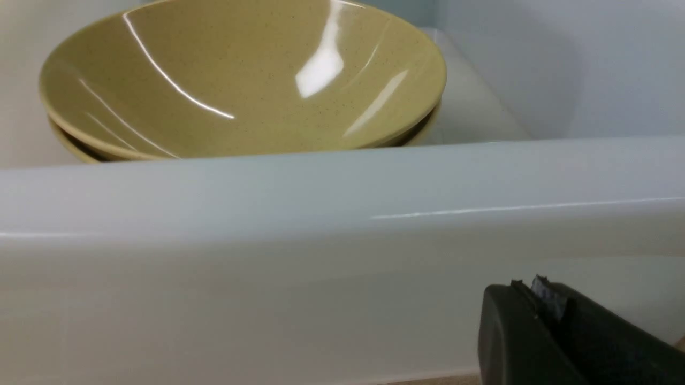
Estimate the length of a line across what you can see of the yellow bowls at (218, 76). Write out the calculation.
Physical span ~ 22.5 cm
Edges: (38, 86), (444, 65)
Apparent span = sqrt((444 - 38)**2 + (86 - 65)**2) = 407 px
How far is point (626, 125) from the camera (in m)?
0.317
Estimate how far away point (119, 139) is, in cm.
28.3
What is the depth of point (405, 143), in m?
0.237
